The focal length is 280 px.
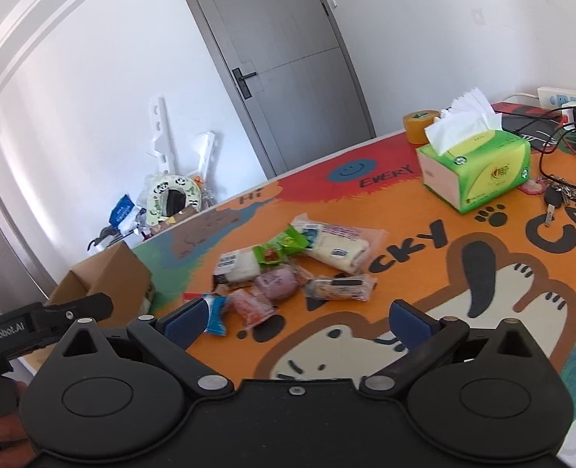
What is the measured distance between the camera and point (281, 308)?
287mm

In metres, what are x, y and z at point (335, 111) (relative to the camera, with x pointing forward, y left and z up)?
(1.862, -0.329, 0.867)

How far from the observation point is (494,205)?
27.0cm

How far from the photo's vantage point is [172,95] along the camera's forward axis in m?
1.669

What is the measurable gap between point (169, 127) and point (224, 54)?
63.1 centimetres

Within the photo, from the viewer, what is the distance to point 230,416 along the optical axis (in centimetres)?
4.7

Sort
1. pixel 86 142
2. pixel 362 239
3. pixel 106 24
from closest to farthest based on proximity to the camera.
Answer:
1. pixel 362 239
2. pixel 106 24
3. pixel 86 142

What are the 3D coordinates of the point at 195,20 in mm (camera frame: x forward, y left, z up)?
(1434, 635, 1424)

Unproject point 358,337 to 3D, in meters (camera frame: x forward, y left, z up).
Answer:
(0.220, -0.058, -0.086)

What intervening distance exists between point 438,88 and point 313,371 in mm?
1133

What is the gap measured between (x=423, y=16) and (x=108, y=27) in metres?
2.017

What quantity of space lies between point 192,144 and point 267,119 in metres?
0.553

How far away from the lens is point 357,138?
1972 millimetres

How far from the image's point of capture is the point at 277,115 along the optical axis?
183.6 centimetres

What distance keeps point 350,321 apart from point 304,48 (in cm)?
191.7

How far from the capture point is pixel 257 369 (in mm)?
232

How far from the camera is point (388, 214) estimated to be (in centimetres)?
34.8

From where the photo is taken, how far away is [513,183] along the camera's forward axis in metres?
0.264

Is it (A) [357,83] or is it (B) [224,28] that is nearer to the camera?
(B) [224,28]

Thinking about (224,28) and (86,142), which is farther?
(86,142)

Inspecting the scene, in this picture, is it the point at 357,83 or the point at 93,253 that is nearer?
the point at 357,83

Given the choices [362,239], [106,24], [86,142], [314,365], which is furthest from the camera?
[86,142]

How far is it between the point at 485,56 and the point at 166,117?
186.7 centimetres
